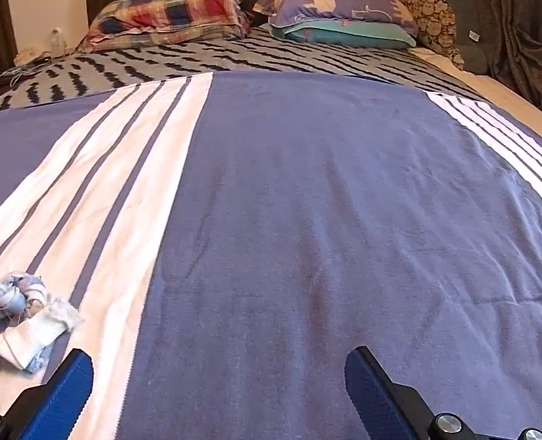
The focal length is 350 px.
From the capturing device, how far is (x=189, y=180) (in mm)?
312

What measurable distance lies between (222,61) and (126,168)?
59.6 cm

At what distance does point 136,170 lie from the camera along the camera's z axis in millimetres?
331

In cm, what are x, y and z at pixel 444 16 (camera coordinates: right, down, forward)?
(73.9, -84.2, 111.6)

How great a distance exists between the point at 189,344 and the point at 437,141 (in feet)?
1.42

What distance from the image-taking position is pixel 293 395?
150mm

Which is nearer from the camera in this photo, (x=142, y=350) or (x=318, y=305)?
(x=142, y=350)

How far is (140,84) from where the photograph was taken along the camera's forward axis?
0.65 metres

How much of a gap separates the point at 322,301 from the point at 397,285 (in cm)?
5.4

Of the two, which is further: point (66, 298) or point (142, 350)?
point (66, 298)

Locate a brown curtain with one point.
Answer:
(515, 3)

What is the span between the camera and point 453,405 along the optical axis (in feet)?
0.47

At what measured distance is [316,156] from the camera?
0.36 metres

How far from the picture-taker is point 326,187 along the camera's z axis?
0.31 metres

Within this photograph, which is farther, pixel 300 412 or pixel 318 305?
pixel 318 305

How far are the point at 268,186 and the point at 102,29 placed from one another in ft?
4.25

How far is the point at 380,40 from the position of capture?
47.14 inches

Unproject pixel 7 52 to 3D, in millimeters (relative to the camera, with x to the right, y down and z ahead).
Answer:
(-1434, -1039, 1399)
